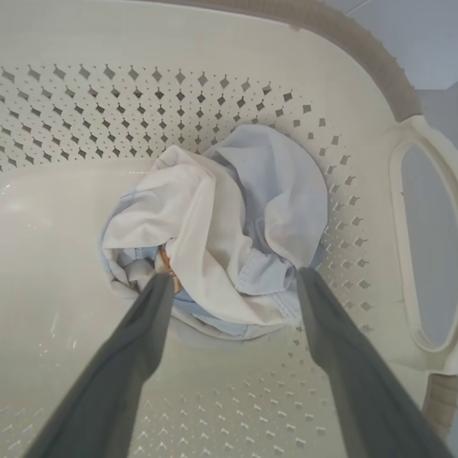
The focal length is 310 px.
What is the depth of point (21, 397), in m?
0.202
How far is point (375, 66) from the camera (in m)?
0.133
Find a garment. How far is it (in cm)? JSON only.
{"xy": [228, 204], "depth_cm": 17.0}
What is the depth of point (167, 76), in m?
0.160
